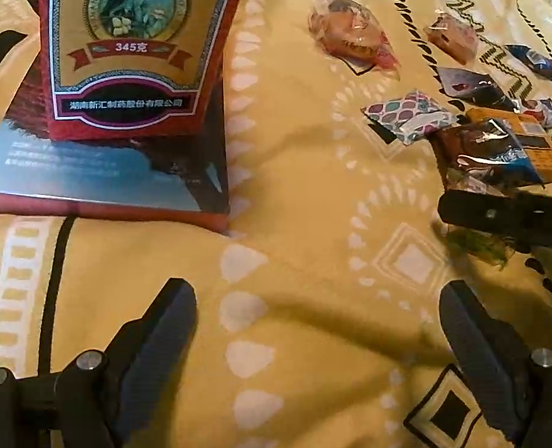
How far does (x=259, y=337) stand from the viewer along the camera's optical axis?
127 millimetres

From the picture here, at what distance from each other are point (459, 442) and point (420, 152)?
0.177 meters

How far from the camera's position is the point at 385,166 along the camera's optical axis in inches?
8.24

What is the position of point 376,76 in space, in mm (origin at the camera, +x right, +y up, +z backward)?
(77, 115, -262)

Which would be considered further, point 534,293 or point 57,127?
point 534,293

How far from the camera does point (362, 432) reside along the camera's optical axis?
0.412 feet

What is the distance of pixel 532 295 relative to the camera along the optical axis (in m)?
0.171

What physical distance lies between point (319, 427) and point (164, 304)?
7.3cm

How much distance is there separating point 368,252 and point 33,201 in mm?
152

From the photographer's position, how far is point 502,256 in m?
0.185

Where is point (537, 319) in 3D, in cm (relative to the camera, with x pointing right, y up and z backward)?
(14.2, -5.8, -16.2)

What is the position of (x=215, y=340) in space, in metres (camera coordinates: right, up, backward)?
(-0.021, -0.040, -0.121)

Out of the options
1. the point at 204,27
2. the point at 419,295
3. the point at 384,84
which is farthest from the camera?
the point at 384,84

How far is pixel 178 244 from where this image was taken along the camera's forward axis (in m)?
0.142

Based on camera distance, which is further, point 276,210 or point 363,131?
point 363,131

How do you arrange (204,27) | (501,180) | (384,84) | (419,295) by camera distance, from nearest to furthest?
(204,27) < (419,295) < (501,180) < (384,84)

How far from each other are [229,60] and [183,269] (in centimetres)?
15.6

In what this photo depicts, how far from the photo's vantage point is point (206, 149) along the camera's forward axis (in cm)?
17.0

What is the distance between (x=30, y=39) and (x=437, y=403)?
1.021 ft

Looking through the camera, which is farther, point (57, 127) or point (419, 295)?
point (419, 295)

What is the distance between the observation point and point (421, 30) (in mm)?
343

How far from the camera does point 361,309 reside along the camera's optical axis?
5.73 inches

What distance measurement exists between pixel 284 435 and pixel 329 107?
0.189 metres
